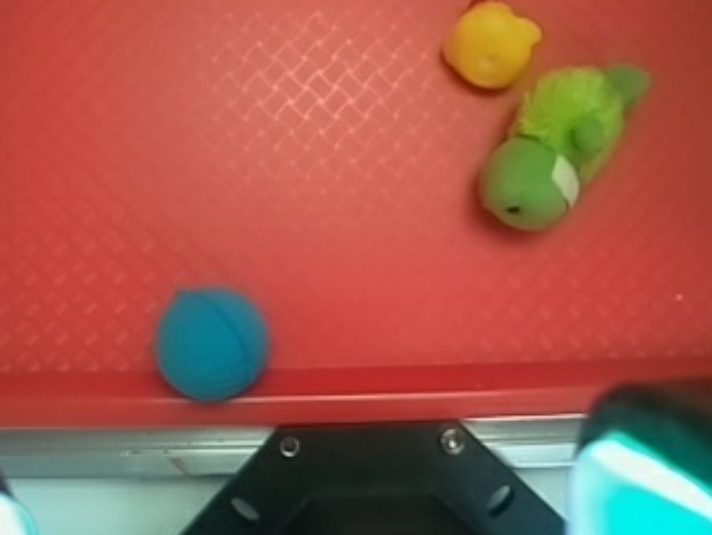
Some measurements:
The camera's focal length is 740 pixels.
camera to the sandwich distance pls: No sandwich in view, so I can't say.
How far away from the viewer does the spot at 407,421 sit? Around 11.1 inches.
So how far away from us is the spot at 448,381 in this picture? I'd say 11.4 inches.
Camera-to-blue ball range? It's 10.5 inches away.
